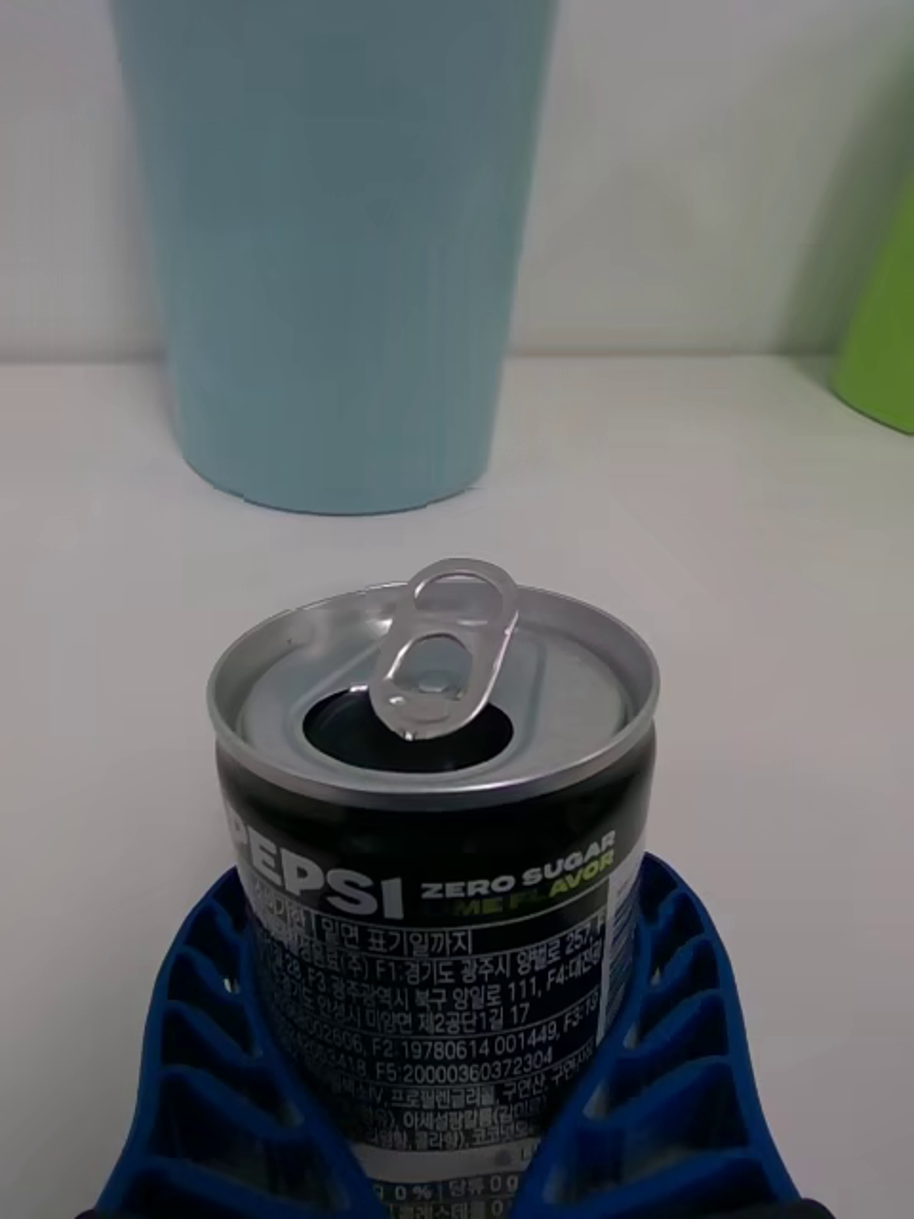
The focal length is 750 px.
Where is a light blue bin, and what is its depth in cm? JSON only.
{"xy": [334, 231], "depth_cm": 24.4}
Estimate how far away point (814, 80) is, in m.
0.424
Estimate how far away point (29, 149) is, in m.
0.356
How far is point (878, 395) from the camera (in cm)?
44.9
